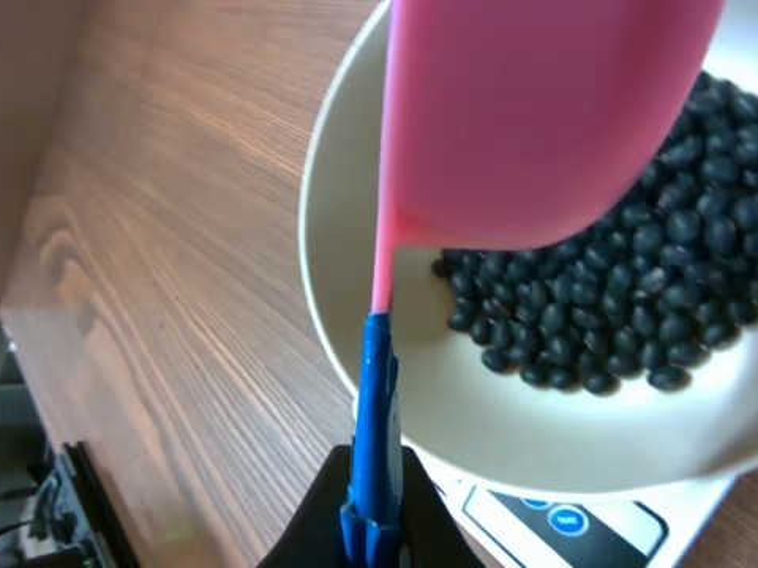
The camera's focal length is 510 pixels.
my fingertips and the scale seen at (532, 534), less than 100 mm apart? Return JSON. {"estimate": false}
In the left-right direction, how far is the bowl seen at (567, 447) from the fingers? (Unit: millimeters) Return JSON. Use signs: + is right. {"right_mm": 53}
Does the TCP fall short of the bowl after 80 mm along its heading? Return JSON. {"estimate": false}
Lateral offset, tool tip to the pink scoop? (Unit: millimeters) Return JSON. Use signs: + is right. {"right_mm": 24}
